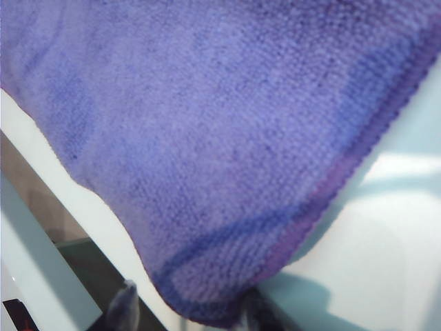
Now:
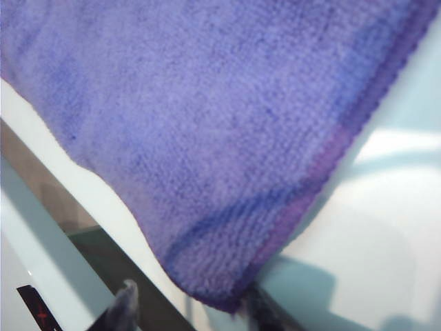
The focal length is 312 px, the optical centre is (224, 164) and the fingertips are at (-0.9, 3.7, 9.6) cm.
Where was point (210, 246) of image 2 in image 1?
[202, 276]
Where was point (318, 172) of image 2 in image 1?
[310, 210]
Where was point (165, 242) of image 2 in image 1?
[160, 267]
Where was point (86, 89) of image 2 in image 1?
[91, 111]
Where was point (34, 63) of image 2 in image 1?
[40, 81]
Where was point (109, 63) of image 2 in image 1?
[116, 88]
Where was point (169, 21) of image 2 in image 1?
[178, 55]
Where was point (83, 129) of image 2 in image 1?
[85, 150]
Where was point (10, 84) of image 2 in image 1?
[13, 98]
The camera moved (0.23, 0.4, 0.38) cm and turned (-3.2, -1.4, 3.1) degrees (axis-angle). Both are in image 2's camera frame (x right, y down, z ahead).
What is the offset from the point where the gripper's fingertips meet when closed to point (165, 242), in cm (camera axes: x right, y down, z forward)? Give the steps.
In image 1: (160, 267)
Lens distortion: small
Corrected for the turn = (160, 267) rotated by (3.2, 1.4, -3.1) degrees = (174, 251)
Parallax in x = 174 - 165 = 9 px, too small to triangulate
Depth by eye: about 12.4 cm
Right of the camera = (x - centre x) * depth / focal length = (165 - 224) * 12.4 / 312 = -2.3 cm
Down from the camera = (y - centre y) * depth / focal length = (242 - 164) * 12.4 / 312 = 3.1 cm
From the fingertips = (right, down, depth) - fingertips = (-2.3, 3.1, 12.4) - (-0.9, 3.7, 9.6) = (-1.4, -0.6, 2.8) cm
Between the fingers? no
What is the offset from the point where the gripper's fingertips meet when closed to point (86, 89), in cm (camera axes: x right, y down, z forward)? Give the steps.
In image 1: (91, 111)
Lens distortion: small, but the parallax is too slight for a reliable depth
Depth by eye: about 13.9 cm
Right of the camera = (x - centre x) * depth / focal length = (86 - 224) * 13.9 / 312 = -6.1 cm
Down from the camera = (y - centre y) * depth / focal length = (89 - 164) * 13.9 / 312 = -3.3 cm
From the fingertips = (right, down, depth) - fingertips = (-6.1, -3.3, 13.9) - (-0.9, 3.7, 9.6) = (-5.2, -7.0, 4.3) cm
Between the fingers? no
